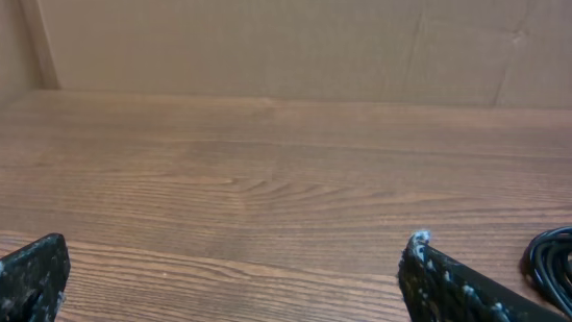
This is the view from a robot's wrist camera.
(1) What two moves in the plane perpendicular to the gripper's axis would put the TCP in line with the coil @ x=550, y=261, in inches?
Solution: right 10.0 in; down 5.5 in
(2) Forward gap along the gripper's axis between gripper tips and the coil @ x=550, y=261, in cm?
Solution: about 13.1 cm
